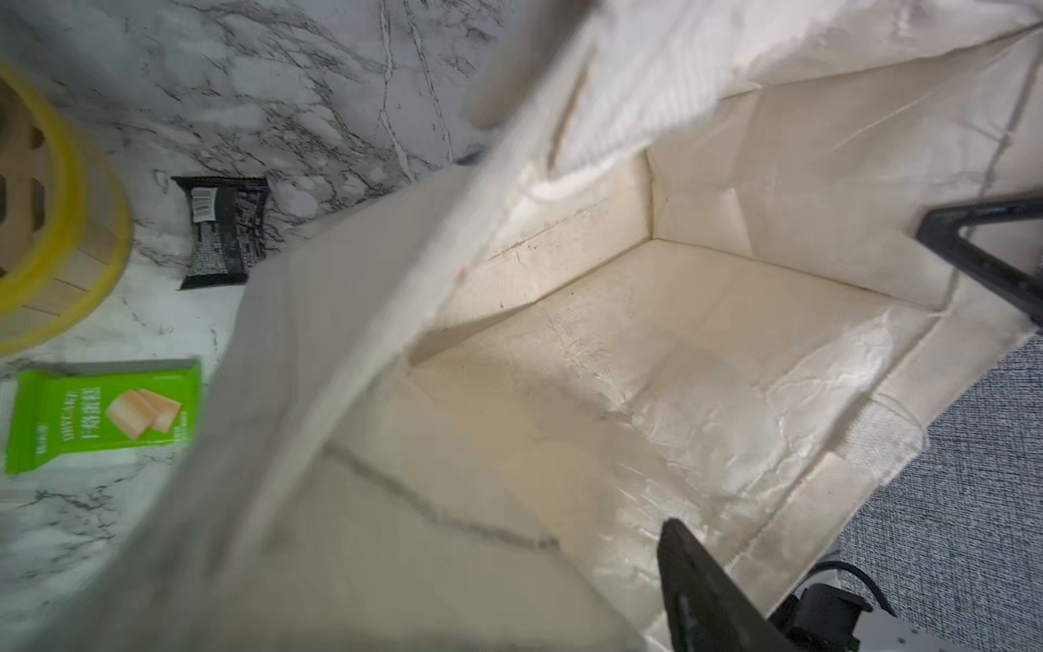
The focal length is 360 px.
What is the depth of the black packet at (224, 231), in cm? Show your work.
Real span ~ 7.3 cm
Endpoints: (220, 176), (228, 285)
Span in the image = sqrt((228 - 220)**2 + (285 - 176)**2) = 109 px
Distance = focal length * real span / span in the image = 360 * 7.3 / 109 = 24.1 cm
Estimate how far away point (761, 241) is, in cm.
28.5
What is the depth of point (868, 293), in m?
0.236
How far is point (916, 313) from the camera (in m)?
0.214
